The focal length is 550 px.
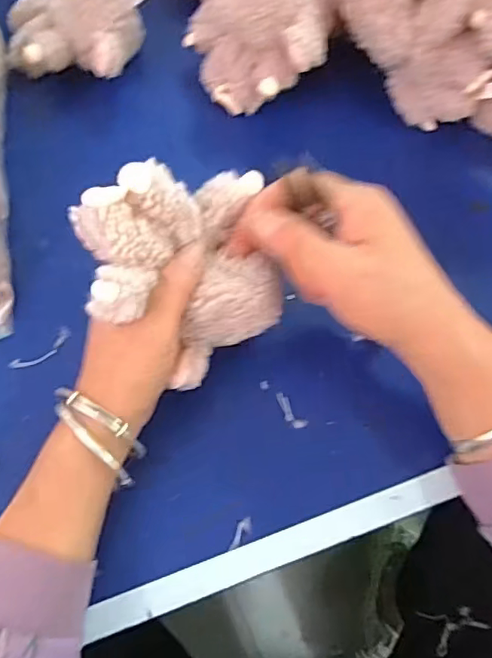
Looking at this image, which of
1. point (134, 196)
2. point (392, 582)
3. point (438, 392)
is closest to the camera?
point (134, 196)

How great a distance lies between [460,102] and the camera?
17.01 inches

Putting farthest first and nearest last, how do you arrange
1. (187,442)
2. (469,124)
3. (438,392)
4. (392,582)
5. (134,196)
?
(392,582) > (469,124) > (187,442) > (438,392) > (134,196)

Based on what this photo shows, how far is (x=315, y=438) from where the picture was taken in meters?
0.371

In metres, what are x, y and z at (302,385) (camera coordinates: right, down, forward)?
(0.038, 0.039, 0.383)

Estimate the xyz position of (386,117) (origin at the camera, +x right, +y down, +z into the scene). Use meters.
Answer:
(0.116, -0.175, 0.469)

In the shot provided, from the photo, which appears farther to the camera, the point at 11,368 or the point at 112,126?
the point at 112,126

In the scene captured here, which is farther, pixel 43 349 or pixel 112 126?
pixel 112 126

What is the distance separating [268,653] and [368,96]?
0.730 m

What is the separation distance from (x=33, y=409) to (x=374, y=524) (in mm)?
240

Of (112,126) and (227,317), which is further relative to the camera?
(112,126)

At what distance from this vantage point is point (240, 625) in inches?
31.66

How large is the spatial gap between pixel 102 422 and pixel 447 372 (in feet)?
0.645

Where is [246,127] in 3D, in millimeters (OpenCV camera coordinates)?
(0, -174, 479)

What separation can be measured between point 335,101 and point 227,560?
37.0cm

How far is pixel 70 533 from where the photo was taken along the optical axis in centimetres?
30.5

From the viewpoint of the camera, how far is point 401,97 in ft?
1.463

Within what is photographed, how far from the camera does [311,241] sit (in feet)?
0.990

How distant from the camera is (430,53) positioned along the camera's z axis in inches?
15.86

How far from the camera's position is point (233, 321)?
0.332 metres

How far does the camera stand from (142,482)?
0.355m

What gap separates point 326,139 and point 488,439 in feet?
0.938

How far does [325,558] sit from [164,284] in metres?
0.662
